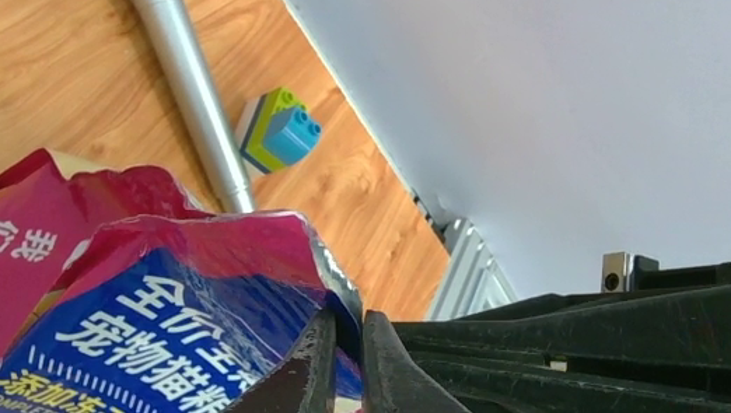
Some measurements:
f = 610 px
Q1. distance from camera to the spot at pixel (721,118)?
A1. 58.9cm

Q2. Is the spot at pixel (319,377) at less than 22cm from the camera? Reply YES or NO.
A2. YES

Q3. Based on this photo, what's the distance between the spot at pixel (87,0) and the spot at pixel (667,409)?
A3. 45.5cm

